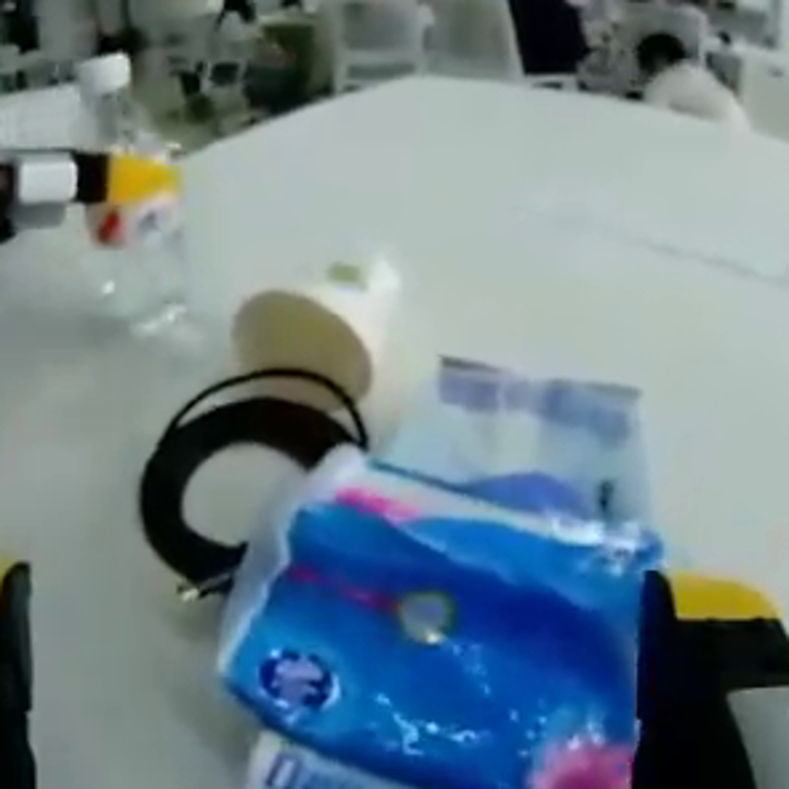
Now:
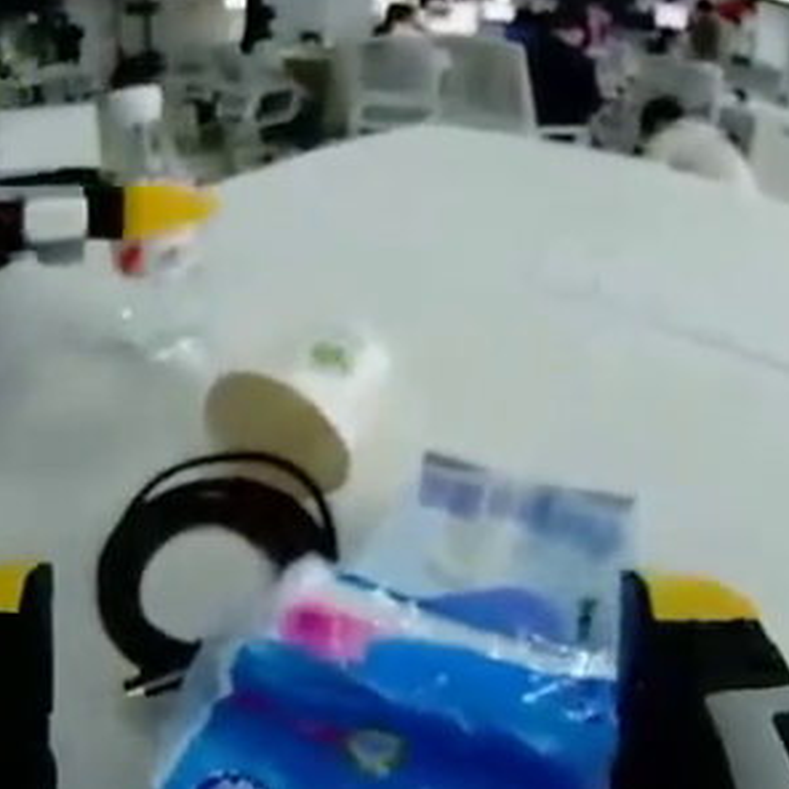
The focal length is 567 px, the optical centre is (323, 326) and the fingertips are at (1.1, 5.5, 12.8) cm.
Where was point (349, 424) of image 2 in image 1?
[370, 333]
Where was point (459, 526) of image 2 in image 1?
[479, 420]
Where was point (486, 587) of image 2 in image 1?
[508, 472]
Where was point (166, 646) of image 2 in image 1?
[213, 552]
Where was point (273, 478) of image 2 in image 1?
[301, 393]
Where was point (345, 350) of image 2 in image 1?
[359, 268]
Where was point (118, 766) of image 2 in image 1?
[176, 670]
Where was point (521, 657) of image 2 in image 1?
[550, 529]
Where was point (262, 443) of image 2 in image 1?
[290, 358]
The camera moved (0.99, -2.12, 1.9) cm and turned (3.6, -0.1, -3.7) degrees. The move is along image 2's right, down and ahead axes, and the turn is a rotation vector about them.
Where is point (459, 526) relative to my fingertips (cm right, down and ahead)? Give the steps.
Same point in image 1: (479, 420)
Lens distortion: too large to triangulate
Depth by eye ≈ 21.7 cm
Right of the camera ≈ 5.6 cm
Down from the camera ≈ 8.2 cm
Offset = (right, down, depth) - fingertips = (5.6, 8.2, 21.7) - (1.1, 5.5, 12.8) = (4.5, 2.7, 8.9) cm
Between the fingers? no
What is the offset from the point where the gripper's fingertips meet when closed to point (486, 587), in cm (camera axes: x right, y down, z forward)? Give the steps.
Same point in image 1: (508, 472)
Lens distortion: too large to triangulate
Depth by eye ≈ 19.3 cm
Right of the camera ≈ 6.2 cm
Down from the camera ≈ 10.0 cm
Offset = (right, down, depth) - fingertips = (6.2, 10.0, 19.3) - (1.1, 5.5, 12.8) = (5.1, 4.5, 6.5) cm
Between the fingers? no
